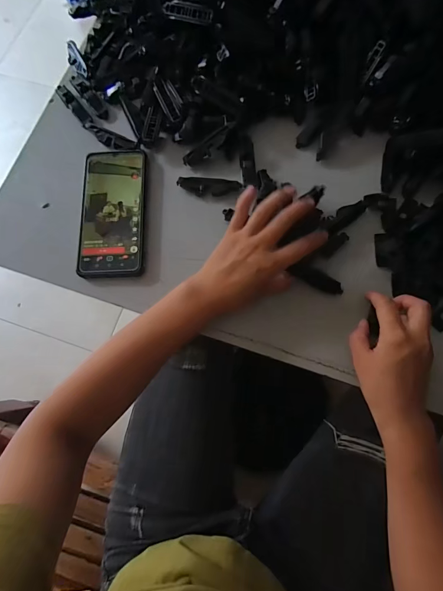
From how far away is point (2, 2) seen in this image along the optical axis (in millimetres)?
1447

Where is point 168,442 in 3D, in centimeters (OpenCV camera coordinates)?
(-7.2, 20.0, 46.5)

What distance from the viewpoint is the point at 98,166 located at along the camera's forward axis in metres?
0.43

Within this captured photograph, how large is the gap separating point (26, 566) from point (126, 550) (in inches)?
10.82

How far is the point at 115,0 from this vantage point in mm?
496

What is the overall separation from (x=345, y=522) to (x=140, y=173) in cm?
54.3

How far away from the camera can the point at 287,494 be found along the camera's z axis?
0.48 m

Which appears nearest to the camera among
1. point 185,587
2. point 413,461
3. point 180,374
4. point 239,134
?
point 413,461

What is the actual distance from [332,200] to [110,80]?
0.35 metres

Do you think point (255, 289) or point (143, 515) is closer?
point (255, 289)

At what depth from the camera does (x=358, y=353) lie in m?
0.34

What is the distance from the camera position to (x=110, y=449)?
2.077 ft

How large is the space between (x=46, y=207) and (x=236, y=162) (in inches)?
10.02

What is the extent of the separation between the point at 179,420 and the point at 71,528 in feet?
1.09

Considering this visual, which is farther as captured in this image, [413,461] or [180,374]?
[180,374]

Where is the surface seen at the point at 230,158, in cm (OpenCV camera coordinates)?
(1.2, -18.4, 44.0)

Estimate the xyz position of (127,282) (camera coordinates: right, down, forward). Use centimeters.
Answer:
(-11.4, -1.6, 41.3)

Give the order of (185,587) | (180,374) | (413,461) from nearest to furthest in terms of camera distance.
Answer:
(413,461), (185,587), (180,374)

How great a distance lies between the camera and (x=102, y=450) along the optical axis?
62.7 cm

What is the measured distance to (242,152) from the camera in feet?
1.44

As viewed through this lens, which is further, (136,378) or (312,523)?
(312,523)

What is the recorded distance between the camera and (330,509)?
467 mm

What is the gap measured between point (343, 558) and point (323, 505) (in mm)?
60
